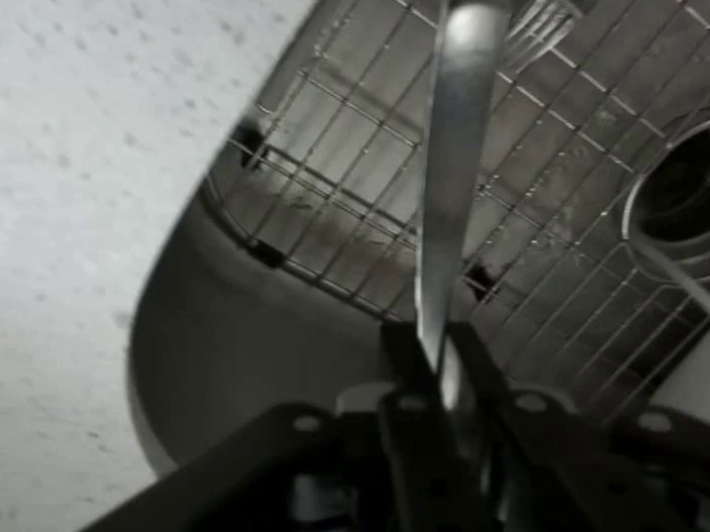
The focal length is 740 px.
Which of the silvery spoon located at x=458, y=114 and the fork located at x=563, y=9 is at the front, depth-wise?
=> The silvery spoon.
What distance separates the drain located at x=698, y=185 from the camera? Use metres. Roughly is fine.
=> 0.54 m.
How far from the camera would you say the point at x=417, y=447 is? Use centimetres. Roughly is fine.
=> 11 cm.
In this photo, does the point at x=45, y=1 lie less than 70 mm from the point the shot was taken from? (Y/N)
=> N.
